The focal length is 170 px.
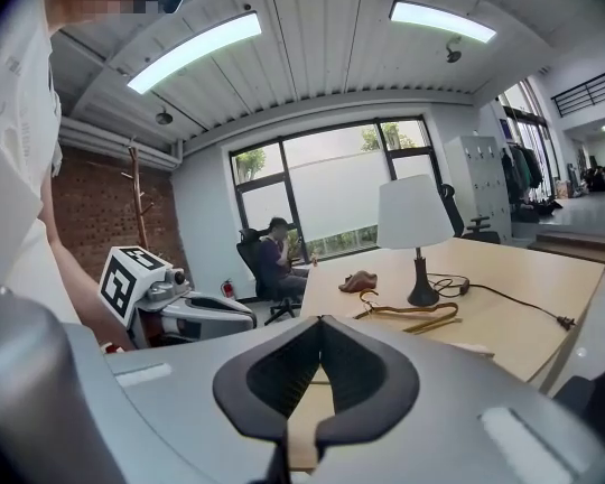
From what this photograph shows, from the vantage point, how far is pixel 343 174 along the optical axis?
2.530m

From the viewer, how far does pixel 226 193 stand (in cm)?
251.1

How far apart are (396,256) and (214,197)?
2686 millimetres

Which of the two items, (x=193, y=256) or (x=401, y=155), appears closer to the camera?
(x=401, y=155)

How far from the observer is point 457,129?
5.982 feet

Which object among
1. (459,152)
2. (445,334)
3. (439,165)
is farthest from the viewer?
(439,165)

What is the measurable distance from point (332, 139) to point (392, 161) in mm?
1070

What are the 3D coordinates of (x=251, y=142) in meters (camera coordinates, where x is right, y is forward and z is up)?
(-0.884, 2.544, 1.645)

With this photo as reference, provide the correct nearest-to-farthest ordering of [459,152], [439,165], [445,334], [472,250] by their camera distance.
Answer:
[445,334] → [472,250] → [459,152] → [439,165]

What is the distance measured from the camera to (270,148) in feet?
8.567

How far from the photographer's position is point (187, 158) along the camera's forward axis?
8.274ft

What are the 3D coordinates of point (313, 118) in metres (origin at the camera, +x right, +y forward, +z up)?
(0.123, 2.169, 1.854)

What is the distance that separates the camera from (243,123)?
2.200 metres

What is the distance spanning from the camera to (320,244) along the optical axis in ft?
8.964

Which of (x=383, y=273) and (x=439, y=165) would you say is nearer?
(x=383, y=273)

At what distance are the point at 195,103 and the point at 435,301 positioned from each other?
2.923m

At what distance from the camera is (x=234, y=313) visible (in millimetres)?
190

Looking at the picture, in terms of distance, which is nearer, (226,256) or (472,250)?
(472,250)

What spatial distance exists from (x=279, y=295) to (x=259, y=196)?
1.721 metres

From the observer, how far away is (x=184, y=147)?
2.377 meters

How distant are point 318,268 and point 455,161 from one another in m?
2.660

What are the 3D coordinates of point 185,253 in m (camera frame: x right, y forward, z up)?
(-2.091, 2.745, -0.222)

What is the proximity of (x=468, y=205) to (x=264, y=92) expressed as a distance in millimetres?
3307
